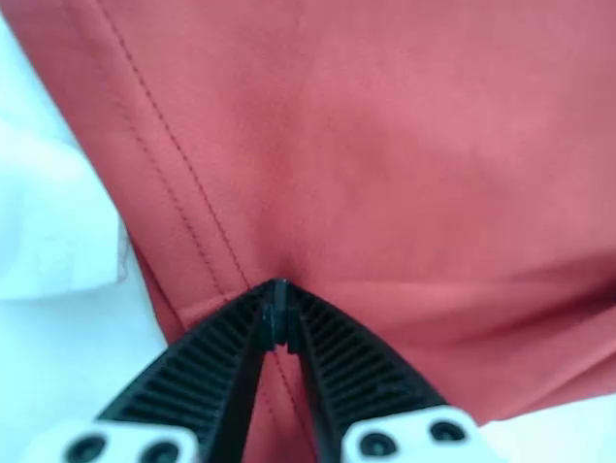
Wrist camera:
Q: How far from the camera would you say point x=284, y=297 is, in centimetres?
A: Estimated at 11.8 cm.
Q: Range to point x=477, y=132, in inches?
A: Approximately 4.7 in.
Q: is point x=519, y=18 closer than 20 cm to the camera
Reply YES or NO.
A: YES
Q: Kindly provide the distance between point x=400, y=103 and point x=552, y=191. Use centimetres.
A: It's about 5.3 cm.
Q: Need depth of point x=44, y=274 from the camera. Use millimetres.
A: Roughly 116 mm from the viewpoint.
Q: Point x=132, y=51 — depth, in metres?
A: Around 0.102 m.
